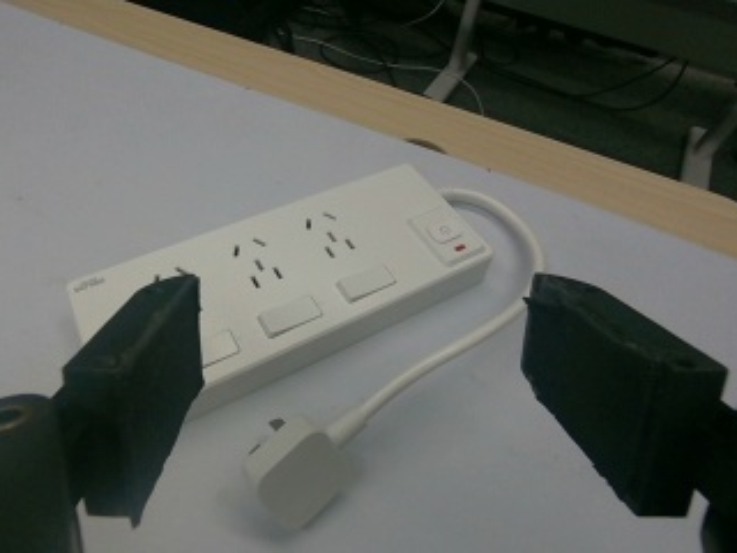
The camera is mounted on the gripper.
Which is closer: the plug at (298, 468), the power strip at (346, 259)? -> plug
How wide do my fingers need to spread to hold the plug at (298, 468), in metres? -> 0.034
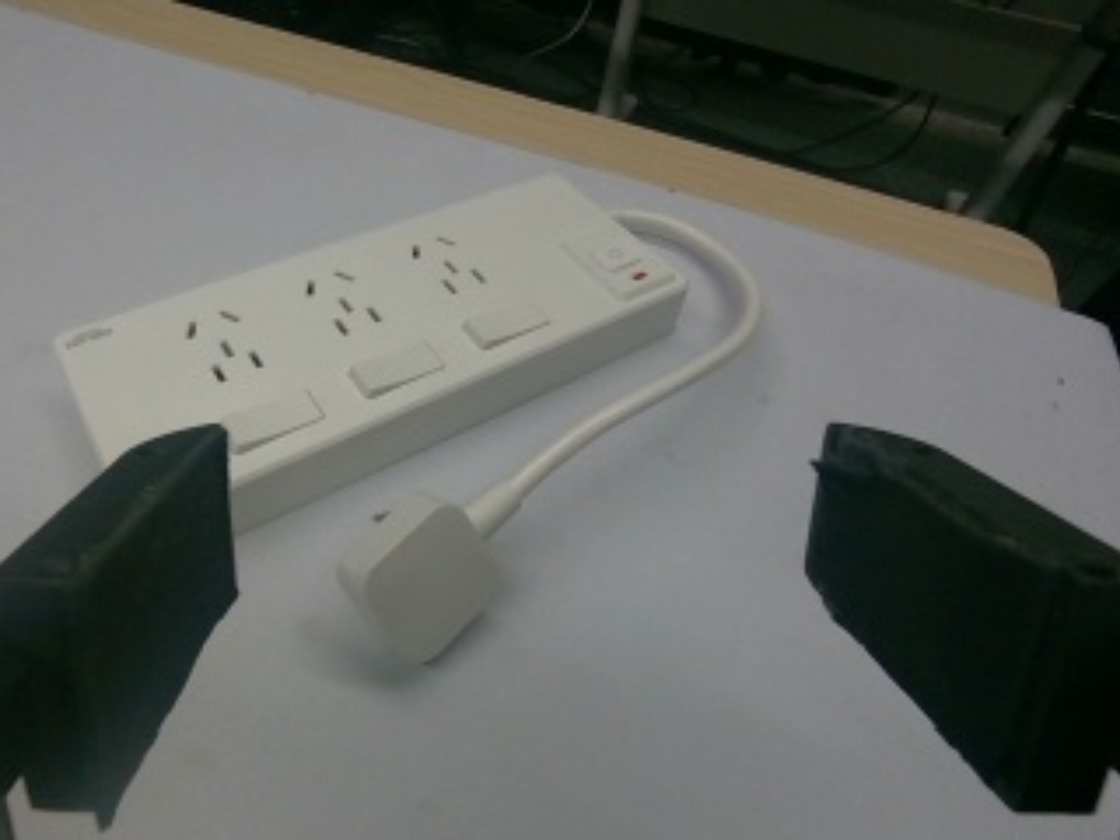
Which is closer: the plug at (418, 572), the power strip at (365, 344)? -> plug
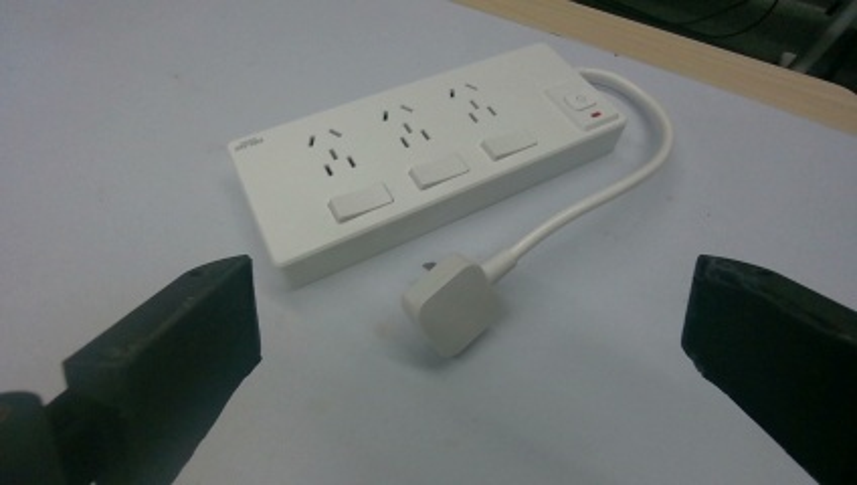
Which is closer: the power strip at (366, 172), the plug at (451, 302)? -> plug
